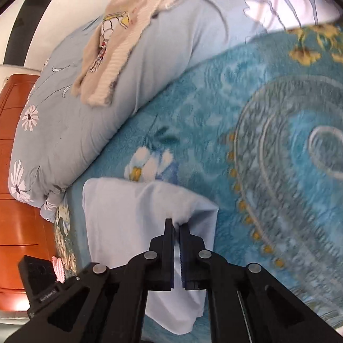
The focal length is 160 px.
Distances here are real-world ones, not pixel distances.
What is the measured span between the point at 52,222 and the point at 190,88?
986mm

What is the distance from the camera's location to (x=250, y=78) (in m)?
0.123

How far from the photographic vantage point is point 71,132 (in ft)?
1.014

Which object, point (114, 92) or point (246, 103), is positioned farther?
point (114, 92)

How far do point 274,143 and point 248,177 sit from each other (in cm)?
3.5

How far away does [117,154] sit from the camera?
0.256 metres

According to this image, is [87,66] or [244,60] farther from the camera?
[87,66]

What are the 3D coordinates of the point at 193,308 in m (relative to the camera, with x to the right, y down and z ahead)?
(0.022, 0.135, 0.117)

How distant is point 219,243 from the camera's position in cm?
13.0

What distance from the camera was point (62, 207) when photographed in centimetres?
55.1

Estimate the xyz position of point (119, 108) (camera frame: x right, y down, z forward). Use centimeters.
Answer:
(-7.9, -9.7, 22.6)

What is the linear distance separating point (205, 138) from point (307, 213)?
11.3 centimetres

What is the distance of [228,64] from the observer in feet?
0.450

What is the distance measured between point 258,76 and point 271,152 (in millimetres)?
75

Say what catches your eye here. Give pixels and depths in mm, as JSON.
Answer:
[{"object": "beige knitted cloth", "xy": [106, 66], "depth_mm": 222}, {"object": "long grey-blue flowered pillow", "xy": [81, 118], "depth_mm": 267}, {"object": "blanket", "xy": [280, 158], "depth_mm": 105}]

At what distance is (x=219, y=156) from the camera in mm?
141

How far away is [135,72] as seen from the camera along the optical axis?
7.48 inches
